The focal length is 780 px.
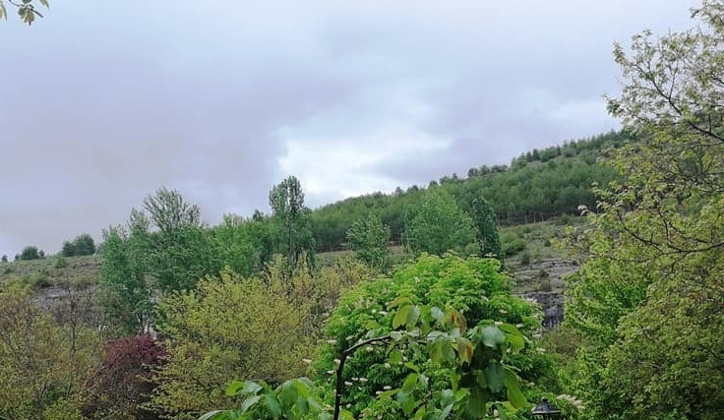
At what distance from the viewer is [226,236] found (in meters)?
47.2

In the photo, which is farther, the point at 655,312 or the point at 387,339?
the point at 655,312

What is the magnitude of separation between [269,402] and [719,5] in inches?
520

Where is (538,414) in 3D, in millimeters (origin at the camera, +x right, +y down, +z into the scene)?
(3562, 4135, 15729)

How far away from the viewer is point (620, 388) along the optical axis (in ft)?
68.4

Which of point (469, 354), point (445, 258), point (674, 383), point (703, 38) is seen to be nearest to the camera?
point (469, 354)

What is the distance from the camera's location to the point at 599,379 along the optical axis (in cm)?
2230

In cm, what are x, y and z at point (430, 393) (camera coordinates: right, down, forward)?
(30, 82, 347)

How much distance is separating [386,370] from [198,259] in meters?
30.1

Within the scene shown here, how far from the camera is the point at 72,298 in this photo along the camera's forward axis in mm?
31271

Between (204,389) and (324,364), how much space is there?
9678 mm

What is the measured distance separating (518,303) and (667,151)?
5.78 m

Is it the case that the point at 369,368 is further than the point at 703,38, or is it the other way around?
the point at 369,368

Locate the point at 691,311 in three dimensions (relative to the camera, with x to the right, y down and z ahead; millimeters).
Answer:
(5707, 1760, 13583)

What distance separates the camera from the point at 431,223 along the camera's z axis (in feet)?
157

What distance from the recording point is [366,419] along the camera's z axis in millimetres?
12353

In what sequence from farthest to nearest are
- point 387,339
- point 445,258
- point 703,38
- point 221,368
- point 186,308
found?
point 186,308 → point 221,368 → point 445,258 → point 703,38 → point 387,339

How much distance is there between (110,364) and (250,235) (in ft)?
59.2

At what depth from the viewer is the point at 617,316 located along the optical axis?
957 inches

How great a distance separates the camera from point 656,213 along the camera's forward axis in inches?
521

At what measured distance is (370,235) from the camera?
44.3 m

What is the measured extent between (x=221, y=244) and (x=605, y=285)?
2599 centimetres

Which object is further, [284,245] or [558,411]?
[284,245]
